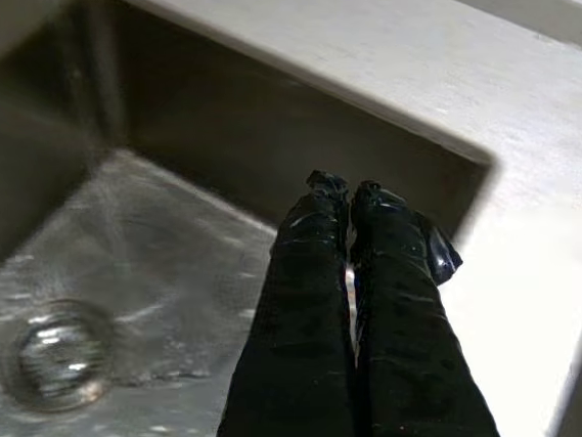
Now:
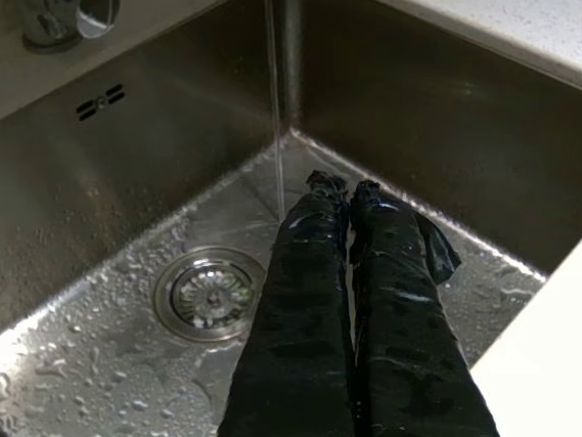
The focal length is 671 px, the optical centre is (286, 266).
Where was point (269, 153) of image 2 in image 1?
[95, 183]
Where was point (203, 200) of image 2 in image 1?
[35, 246]
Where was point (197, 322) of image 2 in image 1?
[49, 389]
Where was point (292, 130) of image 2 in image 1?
[120, 152]
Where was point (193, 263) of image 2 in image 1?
[35, 321]
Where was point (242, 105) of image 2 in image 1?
[61, 141]
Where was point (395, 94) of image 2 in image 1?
[223, 121]
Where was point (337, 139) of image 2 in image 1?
[168, 160]
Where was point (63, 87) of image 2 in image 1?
out of view
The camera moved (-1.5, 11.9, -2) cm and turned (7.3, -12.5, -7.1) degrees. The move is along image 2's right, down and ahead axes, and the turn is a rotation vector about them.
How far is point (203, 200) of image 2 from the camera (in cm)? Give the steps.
Same point in image 1: (35, 246)
Lens distortion: small
Without the rotation = (35, 246) rotated by (-7.3, 12.5, 7.1) degrees = (190, 310)
Parallax in y = 310 - 200 = 110 px
Pixels from centre = 310 - 266 = 44 px
Depth = (focal length * move down - pixels from centre * move ahead) / parallax = (671 * 11.9 - 44 * (-2)) / 110 = (7984.9 - (-88)) / 110 = 8072.9 / 110 = 73.4 cm
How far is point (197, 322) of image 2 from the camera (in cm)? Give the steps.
Same point in image 1: (49, 389)
Lens distortion: small
Without the rotation = (49, 389) rotated by (-7.3, 12.5, 7.1) degrees = (182, 450)
Parallax in y = 450 - 322 = 128 px
Pixels from centre = 450 - 266 = 184 px
Depth = (focal length * move down - pixels from centre * move ahead) / parallax = (671 * 11.9 - 184 * (-2)) / 128 = (7984.9 - (-368)) / 128 = 8352.9 / 128 = 65.3 cm
